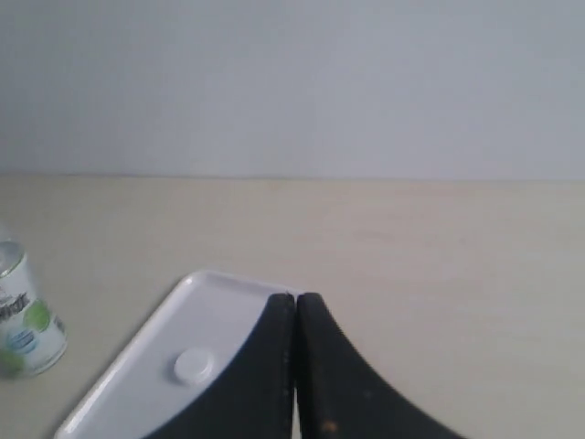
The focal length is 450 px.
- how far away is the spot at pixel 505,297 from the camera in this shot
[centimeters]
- Approximately 53.2 centimetres
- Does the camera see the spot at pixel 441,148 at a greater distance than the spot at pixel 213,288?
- Yes
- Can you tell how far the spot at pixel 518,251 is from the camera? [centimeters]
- Approximately 59.0 centimetres
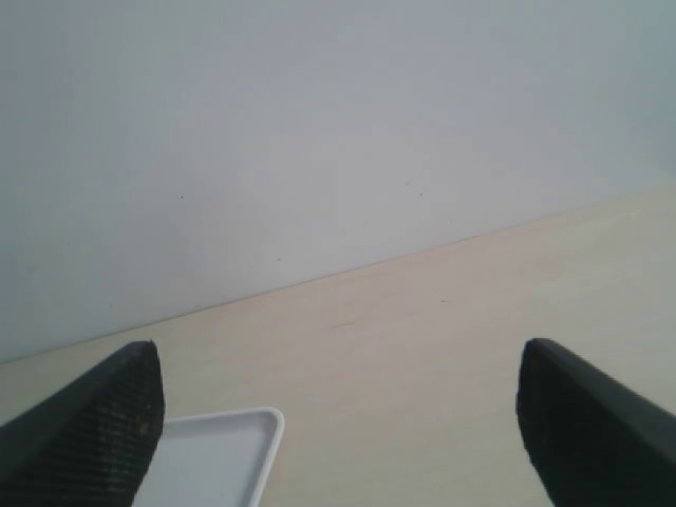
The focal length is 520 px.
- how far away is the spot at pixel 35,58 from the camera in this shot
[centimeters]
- Approximately 61.1 centimetres
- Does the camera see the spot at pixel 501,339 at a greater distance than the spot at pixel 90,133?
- No
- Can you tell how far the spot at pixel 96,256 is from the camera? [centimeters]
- Approximately 71.0 centimetres
